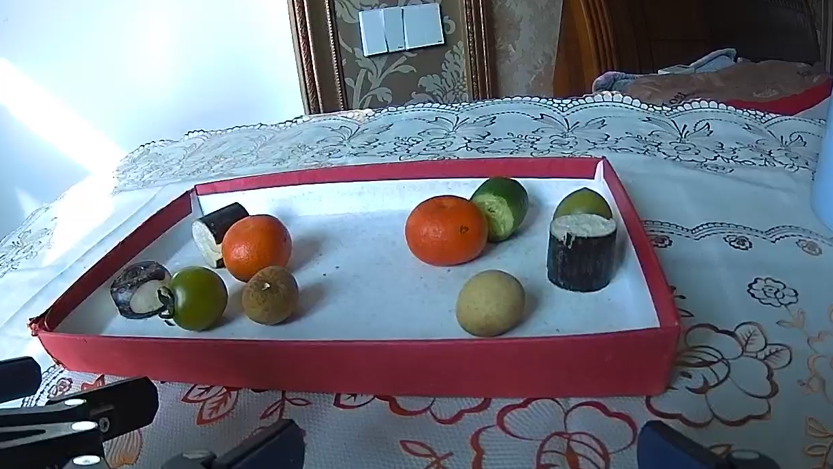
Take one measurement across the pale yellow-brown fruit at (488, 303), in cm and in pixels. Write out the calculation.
True size ≈ 3.1 cm
Endpoints: (456, 303), (527, 303)
Size in the image = 527 − 456 = 71 px
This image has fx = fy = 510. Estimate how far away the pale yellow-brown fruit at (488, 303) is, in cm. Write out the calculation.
Depth = focal length × true size / size in the image = 510 × 3.1 / 71 = 22.3 cm
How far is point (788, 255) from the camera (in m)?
0.266
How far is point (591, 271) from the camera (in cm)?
24.2
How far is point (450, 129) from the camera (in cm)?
51.7
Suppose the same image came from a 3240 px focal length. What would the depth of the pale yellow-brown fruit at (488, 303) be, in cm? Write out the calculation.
Depth = focal length × true size / size in the image = 3240 × 3.1 / 71 = 141.5 cm
